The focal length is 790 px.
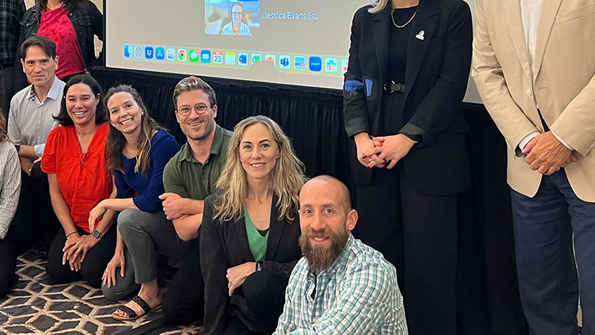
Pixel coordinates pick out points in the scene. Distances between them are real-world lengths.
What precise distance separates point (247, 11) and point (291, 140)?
704 mm

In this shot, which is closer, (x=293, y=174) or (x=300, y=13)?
(x=293, y=174)

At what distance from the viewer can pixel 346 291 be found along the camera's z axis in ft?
6.84

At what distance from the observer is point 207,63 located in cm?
412

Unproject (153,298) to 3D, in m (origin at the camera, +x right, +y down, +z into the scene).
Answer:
(-0.65, 0.59, 3.53)

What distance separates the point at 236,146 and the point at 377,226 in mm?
597

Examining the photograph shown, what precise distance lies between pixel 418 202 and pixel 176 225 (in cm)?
109

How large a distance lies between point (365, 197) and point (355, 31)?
61cm

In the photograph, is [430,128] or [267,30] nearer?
[430,128]

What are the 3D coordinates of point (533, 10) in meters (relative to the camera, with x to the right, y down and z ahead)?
(0.71, -0.47, 2.42)

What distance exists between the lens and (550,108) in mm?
2414

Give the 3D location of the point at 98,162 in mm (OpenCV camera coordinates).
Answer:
(-977, -22, 3800)

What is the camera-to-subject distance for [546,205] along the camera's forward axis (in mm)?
2491

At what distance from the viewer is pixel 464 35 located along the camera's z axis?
2725 mm

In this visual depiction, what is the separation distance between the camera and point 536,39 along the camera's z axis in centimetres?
239

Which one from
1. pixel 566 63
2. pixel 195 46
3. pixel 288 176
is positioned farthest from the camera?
pixel 195 46

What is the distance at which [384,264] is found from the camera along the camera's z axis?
2.13 metres

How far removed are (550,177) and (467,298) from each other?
832 mm

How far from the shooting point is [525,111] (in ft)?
8.11

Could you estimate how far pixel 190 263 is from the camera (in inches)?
132

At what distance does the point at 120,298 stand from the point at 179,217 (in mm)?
601

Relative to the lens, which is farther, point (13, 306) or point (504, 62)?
point (13, 306)

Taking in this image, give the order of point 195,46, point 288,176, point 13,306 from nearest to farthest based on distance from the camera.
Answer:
point 288,176 < point 13,306 < point 195,46
